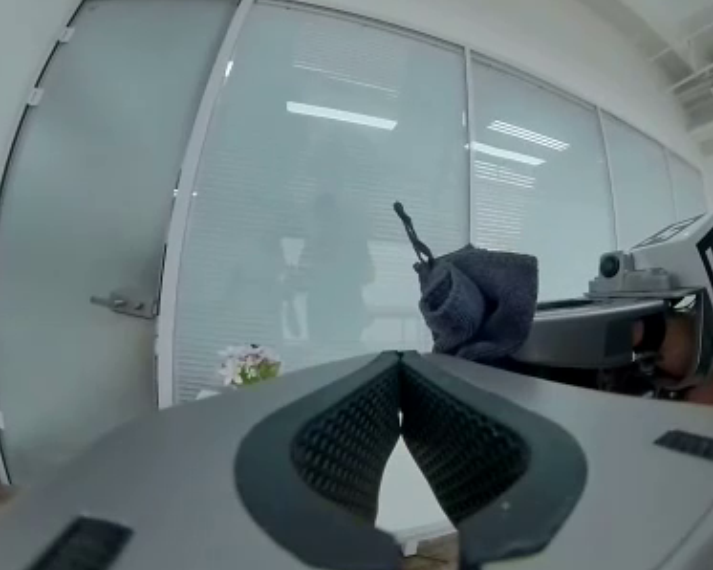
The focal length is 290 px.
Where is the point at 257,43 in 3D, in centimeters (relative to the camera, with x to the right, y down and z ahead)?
(-43.7, -92.7, 87.7)

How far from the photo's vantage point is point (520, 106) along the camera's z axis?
1081 mm

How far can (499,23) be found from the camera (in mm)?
1030

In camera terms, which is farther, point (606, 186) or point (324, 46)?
point (606, 186)

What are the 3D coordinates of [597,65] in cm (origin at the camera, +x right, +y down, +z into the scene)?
(162.2, -140.2, 116.3)

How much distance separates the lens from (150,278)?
89.9cm

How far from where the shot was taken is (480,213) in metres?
1.073

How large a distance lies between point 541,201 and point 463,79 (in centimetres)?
69.0

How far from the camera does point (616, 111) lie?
1.203 m

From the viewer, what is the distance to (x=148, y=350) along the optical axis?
36.15 inches

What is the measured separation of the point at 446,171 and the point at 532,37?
3.748 feet

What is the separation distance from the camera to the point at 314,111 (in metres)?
0.946

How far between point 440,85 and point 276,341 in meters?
1.224

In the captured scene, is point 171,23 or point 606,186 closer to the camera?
point 171,23

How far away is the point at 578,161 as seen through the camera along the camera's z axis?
1.161m

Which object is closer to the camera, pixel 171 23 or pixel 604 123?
pixel 171 23

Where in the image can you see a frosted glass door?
(100, 236)

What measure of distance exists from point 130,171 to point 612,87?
107.96 inches
